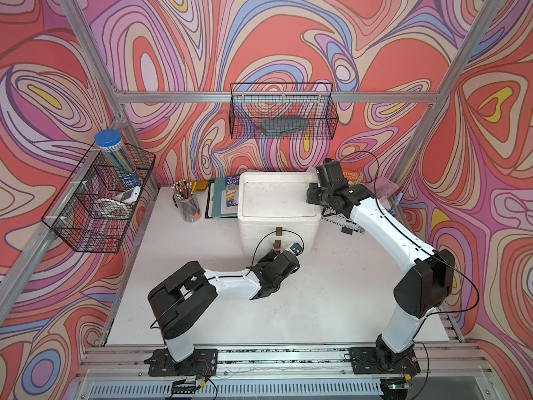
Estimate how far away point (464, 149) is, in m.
0.818
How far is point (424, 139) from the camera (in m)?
1.026
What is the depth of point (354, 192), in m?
0.601
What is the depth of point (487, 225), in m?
0.736
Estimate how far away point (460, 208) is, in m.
0.833
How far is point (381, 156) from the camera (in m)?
1.147
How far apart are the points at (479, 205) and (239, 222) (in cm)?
74.3
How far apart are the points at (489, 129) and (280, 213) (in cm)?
66.6
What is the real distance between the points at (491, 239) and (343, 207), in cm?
49.2
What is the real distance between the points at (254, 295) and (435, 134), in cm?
92.7
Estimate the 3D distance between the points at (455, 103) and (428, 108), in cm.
10.4
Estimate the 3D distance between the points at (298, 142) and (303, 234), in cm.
45.5
